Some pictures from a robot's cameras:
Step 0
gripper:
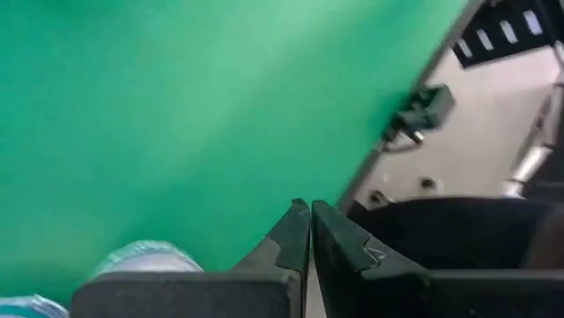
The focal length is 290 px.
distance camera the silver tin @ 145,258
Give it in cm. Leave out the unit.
18.6

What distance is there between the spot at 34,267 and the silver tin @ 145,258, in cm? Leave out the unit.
7.2

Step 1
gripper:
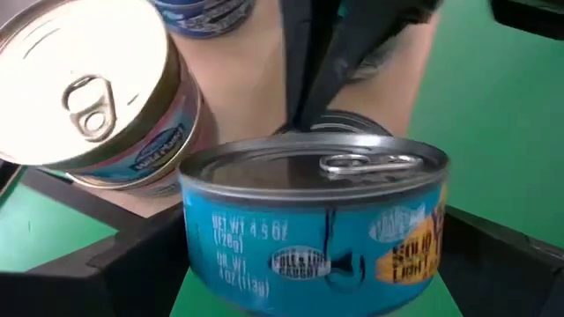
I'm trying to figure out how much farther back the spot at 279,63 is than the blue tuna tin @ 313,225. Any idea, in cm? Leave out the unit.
14.9

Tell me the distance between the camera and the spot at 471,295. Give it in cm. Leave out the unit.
8.0

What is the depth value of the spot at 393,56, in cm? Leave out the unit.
20.1

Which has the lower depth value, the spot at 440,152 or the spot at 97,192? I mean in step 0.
spot at 97,192

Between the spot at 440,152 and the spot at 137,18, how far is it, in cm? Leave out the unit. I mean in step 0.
177.1

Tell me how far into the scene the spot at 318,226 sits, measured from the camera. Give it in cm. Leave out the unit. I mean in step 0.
8.7

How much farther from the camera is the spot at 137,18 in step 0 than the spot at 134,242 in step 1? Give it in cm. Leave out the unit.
14.1

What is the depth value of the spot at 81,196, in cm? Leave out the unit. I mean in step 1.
17.4

